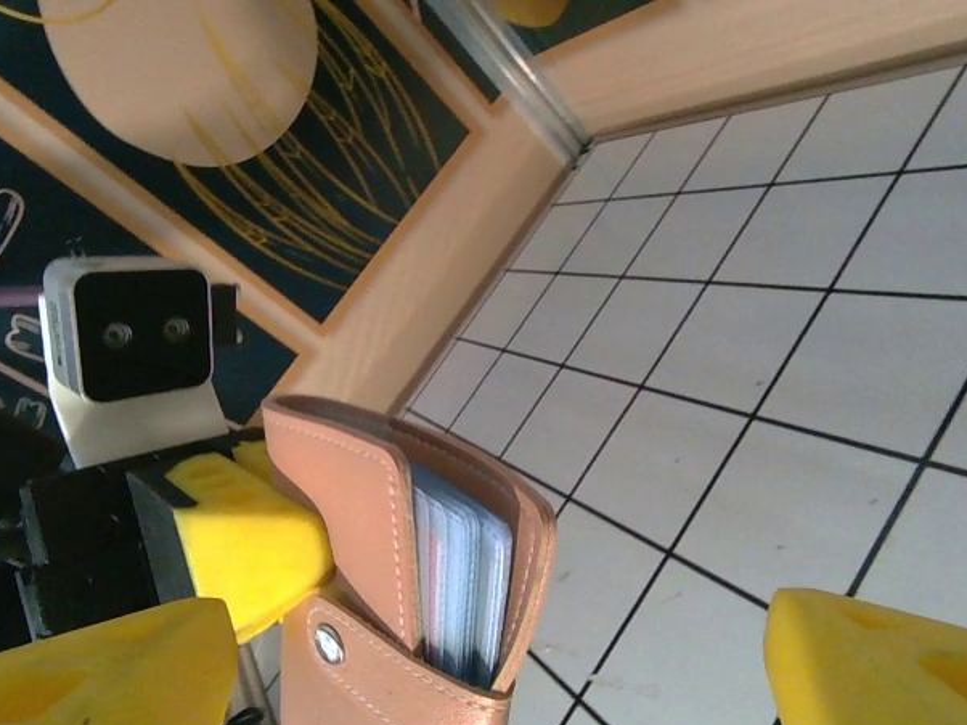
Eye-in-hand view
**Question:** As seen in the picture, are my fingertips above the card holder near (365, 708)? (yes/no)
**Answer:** Yes.

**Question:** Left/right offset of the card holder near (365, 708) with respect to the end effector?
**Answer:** That's 0.03 m left.

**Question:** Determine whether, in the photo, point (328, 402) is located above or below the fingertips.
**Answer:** Point (328, 402) appears above the fingertips in the photo.

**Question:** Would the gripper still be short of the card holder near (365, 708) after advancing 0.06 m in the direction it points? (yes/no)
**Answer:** no

